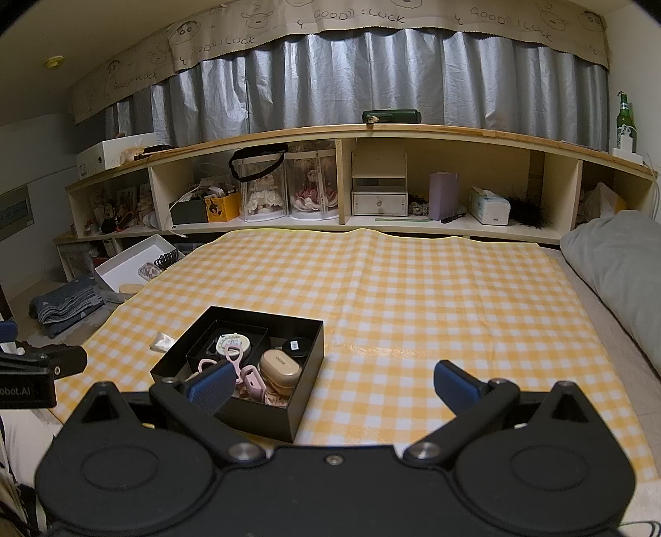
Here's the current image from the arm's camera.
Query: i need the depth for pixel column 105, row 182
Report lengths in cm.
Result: 121.4
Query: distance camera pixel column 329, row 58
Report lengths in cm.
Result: 90.3
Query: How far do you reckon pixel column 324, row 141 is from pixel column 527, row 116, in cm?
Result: 76.6
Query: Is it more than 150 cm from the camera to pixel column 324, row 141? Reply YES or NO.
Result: NO.
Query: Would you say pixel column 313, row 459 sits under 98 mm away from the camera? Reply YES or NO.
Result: YES.
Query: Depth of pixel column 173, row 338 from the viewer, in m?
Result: 0.507
